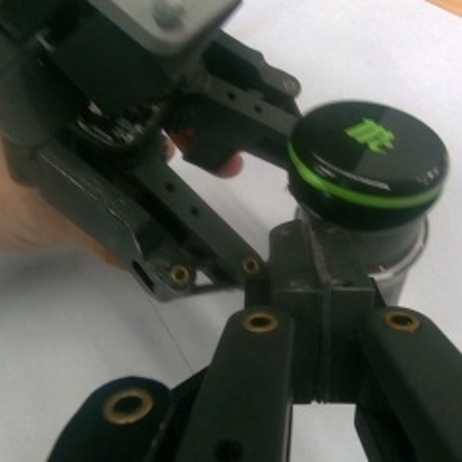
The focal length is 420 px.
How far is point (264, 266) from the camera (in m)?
0.11
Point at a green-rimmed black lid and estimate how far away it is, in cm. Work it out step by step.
Pixel: (368, 153)
Opposite edges: (293, 165), (447, 165)
Size in pixels = 447 - 293 = 154 px
Physical size ≈ 3.8 cm
Depth = focal length * physical size / size in pixels = 420 * 3.8 / 154 = 10.4 cm
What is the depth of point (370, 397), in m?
0.07
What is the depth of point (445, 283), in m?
0.20
